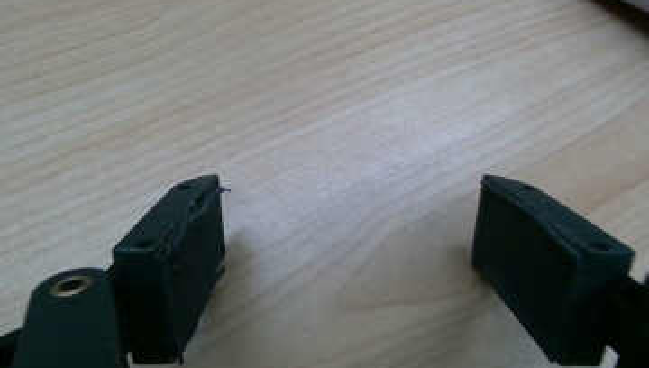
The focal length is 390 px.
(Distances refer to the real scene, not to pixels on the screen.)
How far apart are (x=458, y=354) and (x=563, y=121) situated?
0.086 meters

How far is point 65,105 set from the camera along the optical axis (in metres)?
0.130

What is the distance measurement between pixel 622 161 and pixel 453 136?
5.3 cm

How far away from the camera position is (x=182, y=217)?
0.242 ft

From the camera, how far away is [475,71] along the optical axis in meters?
0.142

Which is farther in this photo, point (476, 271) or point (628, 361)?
point (476, 271)

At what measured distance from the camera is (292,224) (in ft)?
0.368

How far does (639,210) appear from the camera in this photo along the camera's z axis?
0.385 ft

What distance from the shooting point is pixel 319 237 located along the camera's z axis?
11.1cm

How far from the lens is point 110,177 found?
118 millimetres

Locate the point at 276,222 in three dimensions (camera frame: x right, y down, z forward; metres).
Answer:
(-0.014, 0.011, 0.112)

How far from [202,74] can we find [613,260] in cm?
12.8

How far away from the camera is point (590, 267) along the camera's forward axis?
63 millimetres

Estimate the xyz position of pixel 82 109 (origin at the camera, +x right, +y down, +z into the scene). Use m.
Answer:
(-0.083, -0.026, 0.130)

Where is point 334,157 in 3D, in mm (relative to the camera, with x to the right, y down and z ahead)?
(3, -8, 123)

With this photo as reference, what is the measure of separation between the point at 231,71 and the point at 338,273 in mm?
82

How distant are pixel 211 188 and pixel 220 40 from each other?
3.29 inches

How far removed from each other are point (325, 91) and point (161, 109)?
56 millimetres

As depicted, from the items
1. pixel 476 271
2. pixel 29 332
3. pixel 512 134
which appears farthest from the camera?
pixel 512 134

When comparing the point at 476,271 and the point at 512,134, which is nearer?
the point at 476,271

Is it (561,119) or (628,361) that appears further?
(561,119)

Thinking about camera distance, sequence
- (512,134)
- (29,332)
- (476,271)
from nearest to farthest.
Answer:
1. (29,332)
2. (476,271)
3. (512,134)

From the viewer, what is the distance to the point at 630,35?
0.152 metres
